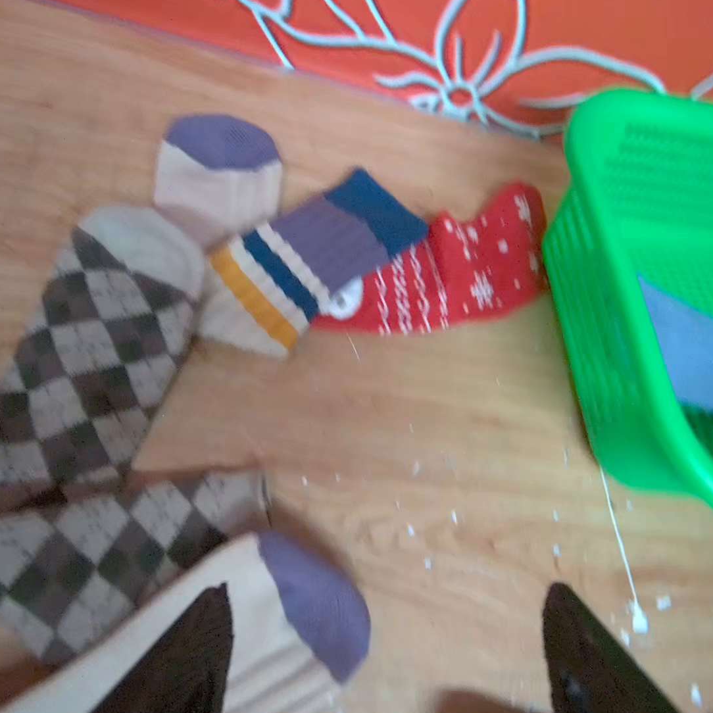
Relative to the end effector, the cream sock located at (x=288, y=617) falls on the left.
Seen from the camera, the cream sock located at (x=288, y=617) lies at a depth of 20.5 cm.
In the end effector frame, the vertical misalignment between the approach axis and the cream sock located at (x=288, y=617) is 10.6 cm down.
